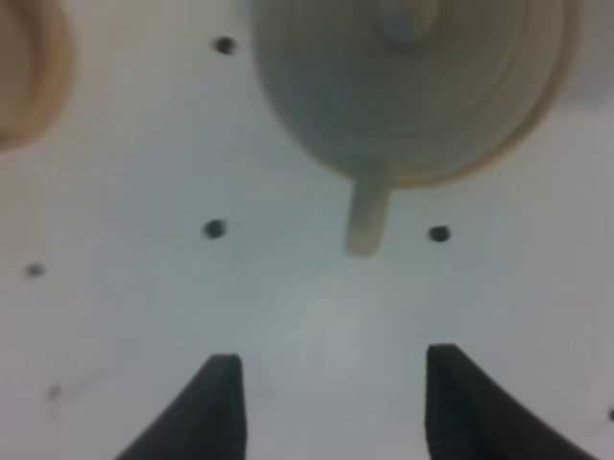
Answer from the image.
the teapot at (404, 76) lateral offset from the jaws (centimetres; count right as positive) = +3.2
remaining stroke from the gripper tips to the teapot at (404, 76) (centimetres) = 11.9
